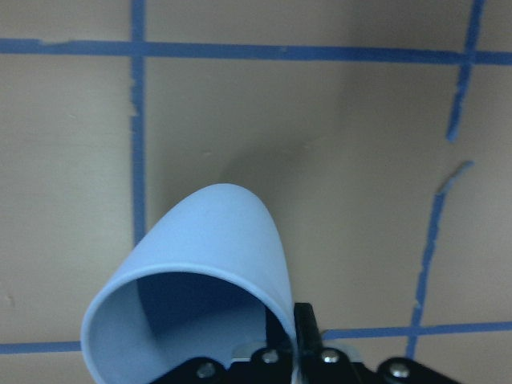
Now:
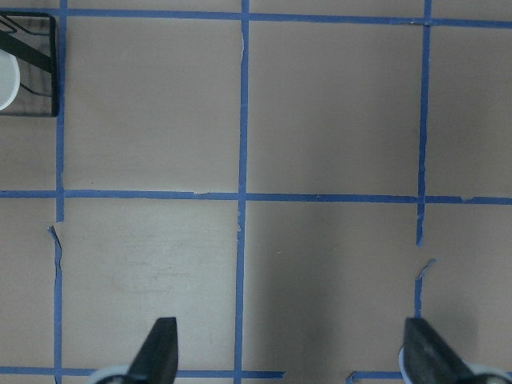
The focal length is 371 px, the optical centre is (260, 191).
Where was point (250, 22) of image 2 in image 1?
out of view
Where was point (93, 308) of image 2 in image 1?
out of view
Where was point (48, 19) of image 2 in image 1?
out of view
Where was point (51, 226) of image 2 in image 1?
out of view
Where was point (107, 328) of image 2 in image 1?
out of view
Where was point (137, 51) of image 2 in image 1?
out of view
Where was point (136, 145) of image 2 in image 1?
out of view
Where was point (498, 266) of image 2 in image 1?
out of view
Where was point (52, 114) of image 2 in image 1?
out of view
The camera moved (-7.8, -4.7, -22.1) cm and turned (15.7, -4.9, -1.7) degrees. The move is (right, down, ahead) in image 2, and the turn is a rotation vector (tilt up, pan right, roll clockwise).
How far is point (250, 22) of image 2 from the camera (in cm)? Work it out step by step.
Same point in image 1: out of view, so can't triangulate
Estimated depth ≈ 49.2 cm
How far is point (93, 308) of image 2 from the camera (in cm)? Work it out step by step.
Same point in image 1: out of view, so can't triangulate
Estimated depth ≈ 49.5 cm
